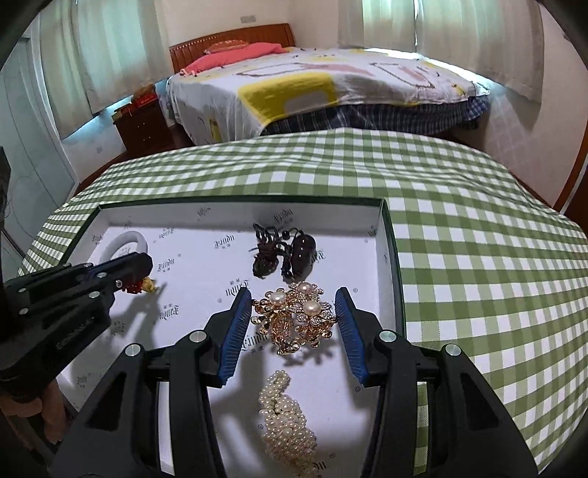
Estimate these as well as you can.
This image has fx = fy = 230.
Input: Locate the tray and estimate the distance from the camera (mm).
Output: (394, 279), 117 millimeters
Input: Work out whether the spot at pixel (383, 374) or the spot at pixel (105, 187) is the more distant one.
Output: the spot at pixel (105, 187)
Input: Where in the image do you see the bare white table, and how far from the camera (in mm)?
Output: not found
